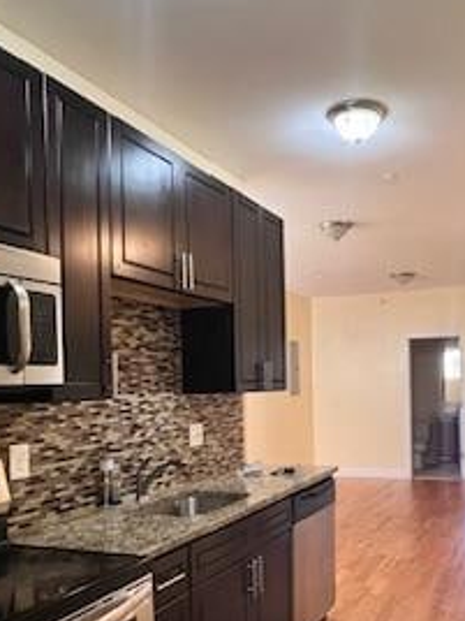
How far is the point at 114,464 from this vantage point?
2.69m

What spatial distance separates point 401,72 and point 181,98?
1.01 metres

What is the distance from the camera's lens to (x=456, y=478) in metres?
7.92

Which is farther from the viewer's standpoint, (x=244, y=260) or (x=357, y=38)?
(x=244, y=260)

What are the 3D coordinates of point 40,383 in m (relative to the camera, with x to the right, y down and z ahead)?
(-0.56, 0.23, 1.92)

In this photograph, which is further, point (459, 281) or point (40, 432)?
point (459, 281)

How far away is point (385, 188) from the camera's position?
438cm

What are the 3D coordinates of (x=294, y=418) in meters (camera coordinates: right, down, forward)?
(0.85, 1.45, 8.02)

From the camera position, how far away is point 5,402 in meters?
2.17

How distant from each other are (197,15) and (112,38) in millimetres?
376

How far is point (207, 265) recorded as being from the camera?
3007 mm

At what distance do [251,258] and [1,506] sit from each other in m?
1.87

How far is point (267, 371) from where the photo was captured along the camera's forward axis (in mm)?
3521

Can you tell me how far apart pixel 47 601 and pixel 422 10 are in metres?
2.26

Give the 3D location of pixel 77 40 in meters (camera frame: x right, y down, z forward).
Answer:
(-0.57, -1.01, 2.64)

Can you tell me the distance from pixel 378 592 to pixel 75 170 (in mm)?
3200

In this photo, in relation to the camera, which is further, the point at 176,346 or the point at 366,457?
the point at 366,457

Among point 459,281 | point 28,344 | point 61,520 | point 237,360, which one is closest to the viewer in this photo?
point 28,344

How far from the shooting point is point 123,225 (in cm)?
249

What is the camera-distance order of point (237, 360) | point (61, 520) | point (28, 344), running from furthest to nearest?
point (237, 360)
point (61, 520)
point (28, 344)

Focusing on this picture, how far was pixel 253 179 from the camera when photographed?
426 cm

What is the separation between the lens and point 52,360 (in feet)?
6.46

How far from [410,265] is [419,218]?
184 cm
